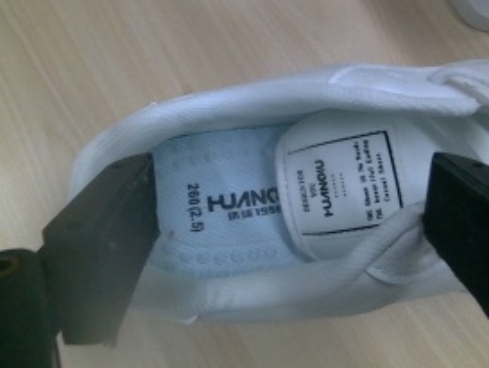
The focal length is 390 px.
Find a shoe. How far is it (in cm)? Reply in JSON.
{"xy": [291, 155], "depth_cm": 15.3}
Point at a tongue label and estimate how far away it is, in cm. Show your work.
Location: (341, 175)
Edges: (290, 194), (396, 175)
Size in pixels = √((396 - 290)² + (194 - 175)²) = 108 px
Real size ≈ 4.0 cm
Distance from the camera = focal length · real size / size in pixels = 390 · 4.0 / 108 = 14.4 cm
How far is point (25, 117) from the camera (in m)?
0.222
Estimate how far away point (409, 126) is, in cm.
14.6
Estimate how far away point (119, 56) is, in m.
0.226
